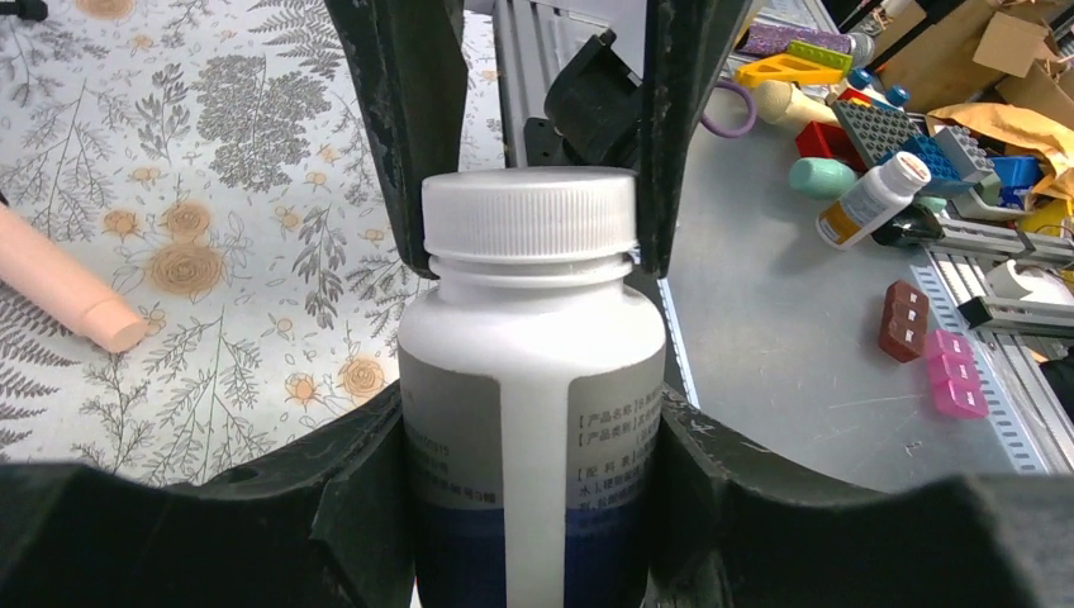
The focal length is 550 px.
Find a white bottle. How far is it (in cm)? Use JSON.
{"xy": [532, 356], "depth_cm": 8.2}
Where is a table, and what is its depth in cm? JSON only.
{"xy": [191, 152], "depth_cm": 41.2}
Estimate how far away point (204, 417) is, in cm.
32.6
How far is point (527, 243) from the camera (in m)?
0.08
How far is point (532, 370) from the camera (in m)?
0.08
